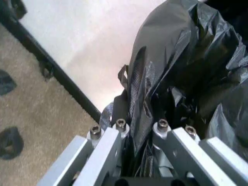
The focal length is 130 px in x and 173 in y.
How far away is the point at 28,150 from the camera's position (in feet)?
1.180

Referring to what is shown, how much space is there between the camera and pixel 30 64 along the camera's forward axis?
16.32 inches

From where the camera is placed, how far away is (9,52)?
0.374 m

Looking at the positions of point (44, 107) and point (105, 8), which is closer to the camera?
point (105, 8)

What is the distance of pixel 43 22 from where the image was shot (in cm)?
36.4

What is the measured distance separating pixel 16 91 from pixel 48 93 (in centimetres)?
9.0

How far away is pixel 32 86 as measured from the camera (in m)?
0.405

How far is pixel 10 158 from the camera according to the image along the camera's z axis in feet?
1.069

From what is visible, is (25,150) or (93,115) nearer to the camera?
(25,150)

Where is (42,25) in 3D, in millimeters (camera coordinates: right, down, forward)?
(-242, -155, 370)

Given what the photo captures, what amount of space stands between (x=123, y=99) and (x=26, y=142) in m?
0.386

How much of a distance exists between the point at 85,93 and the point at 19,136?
229 mm

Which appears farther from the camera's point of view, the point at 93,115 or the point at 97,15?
the point at 93,115

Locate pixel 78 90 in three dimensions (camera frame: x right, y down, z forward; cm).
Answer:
(-17.8, -1.2, 49.6)

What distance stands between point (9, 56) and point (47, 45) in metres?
0.106

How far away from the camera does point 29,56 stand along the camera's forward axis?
417 mm

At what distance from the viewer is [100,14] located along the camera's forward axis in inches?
12.73
